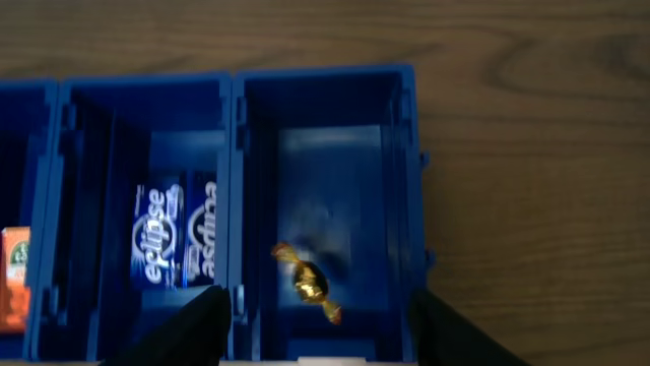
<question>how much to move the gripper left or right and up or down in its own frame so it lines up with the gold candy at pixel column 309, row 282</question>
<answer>Move the gripper 0.4 inches left and 2.8 inches down.</answer>
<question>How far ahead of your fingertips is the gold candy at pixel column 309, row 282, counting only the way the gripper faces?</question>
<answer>I'd say 3.0 inches.</answer>
